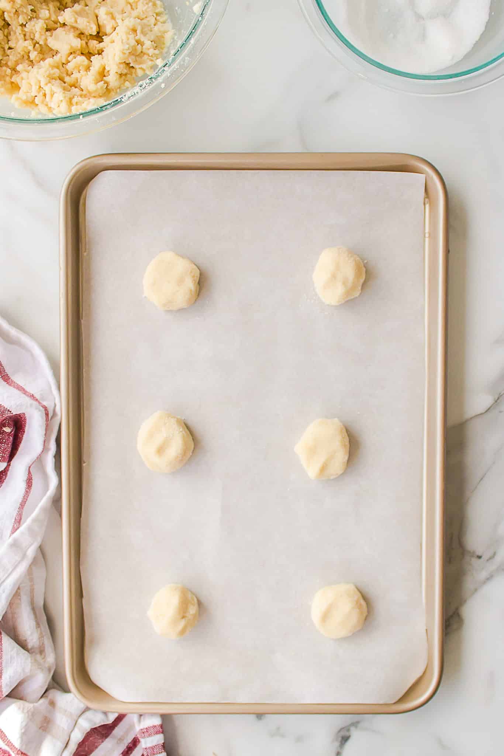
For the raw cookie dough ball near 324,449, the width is 4.2 cm.
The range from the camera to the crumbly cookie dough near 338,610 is 76.4 cm.
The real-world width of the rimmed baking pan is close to 29.8 cm.
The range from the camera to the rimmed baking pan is 77.3 cm.
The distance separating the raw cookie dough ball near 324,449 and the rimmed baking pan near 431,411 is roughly 9.1 cm.
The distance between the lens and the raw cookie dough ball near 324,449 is 75.9 cm.
